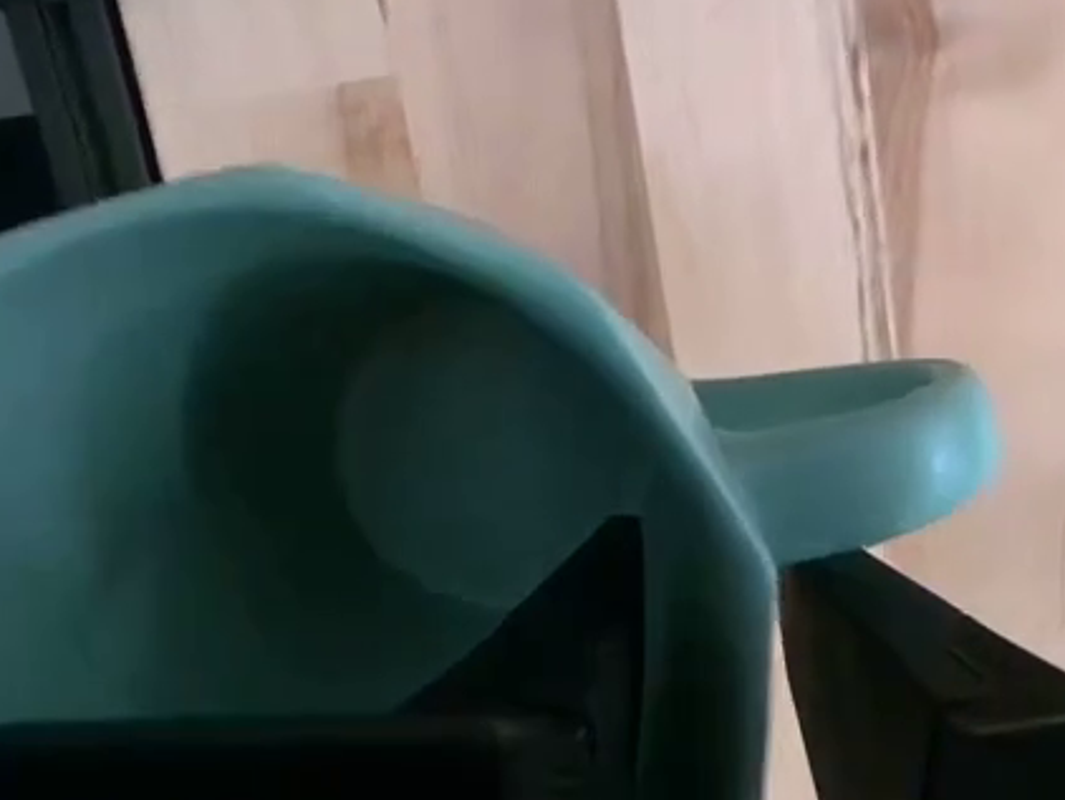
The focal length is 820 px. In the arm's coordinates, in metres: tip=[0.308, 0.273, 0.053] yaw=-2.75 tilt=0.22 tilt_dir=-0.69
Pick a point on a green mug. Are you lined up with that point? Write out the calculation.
Green mug: at (251, 422)
Where the gripper would land: (719, 551)
Error right in the image ≈ -0.075 m
Error up in the image ≈ 0.013 m
Image right, in the arm's axes = (cos(yaw), sin(yaw)) = (cos(-2.75), sin(-2.75)) = (-0.924, -0.382)
Image up, in the arm's axes = (-sin(yaw), cos(yaw)) = (0.382, -0.924)
Move = error right × image right + error up × image up = -0.075 × (-0.924, -0.382) + 0.013 × (0.382, -0.924) = (0.074, 0.017) m
Target = tip + move = (0.308, 0.273) + (0.074, 0.017) = (0.382, 0.290) m
Distance to move = √(0.074² + 0.017²) = 0.076 m
Lined up (within 0.02 m)? 0.076 ≥ 0.02, so no
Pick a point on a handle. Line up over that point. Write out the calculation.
Handle: at (861, 442)
Where the gripper would land: (719, 551)
Error right in the image ≈ 0.015 m
Error up in the image ≈ 0.020 m
Image right, in the arm's axes = (cos(yaw), sin(yaw)) = (cos(-2.75), sin(-2.75)) = (-0.924, -0.382)
Image up, in the arm's axes = (-sin(yaw), cos(yaw)) = (0.382, -0.924)
Move = error right × image right + error up × image up = 0.015 × (-0.924, -0.382) + 0.020 × (0.382, -0.924) = (-0.006, -0.024) m
Target = tip + move = (0.308, 0.273) + (-0.006, -0.024) = (0.302, 0.249) m
Distance to move = √((-0.006)² + (-0.024)²) = 0.025 m
Lined up already (within 0.02 m)? 0.025 ≥ 0.02, so no
